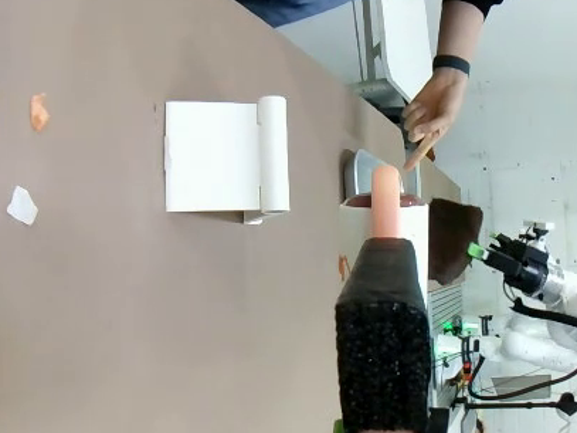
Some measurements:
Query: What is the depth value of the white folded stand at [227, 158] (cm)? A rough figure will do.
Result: 45 centimetres
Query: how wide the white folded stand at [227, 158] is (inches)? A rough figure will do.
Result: 4 inches
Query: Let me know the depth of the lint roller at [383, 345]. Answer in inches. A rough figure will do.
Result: 4 inches
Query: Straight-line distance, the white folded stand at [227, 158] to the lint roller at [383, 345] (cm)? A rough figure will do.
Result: 40 centimetres
